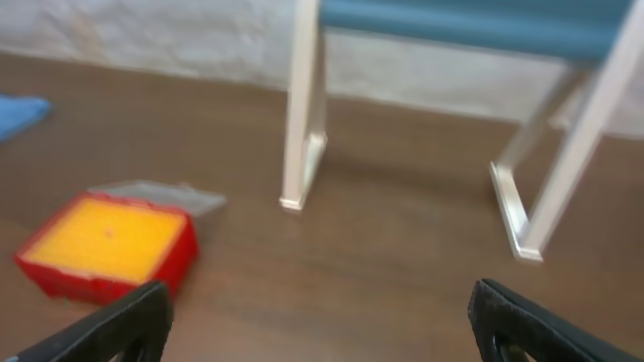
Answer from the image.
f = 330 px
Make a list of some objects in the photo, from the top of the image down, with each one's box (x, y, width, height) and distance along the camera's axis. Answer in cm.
blue cloth: [320, 0, 312, 63]; 27.9 cm
clear plastic piece: [89, 180, 138, 37]; 41.1 cm
red and yellow box: [15, 193, 183, 111]; 29.2 cm

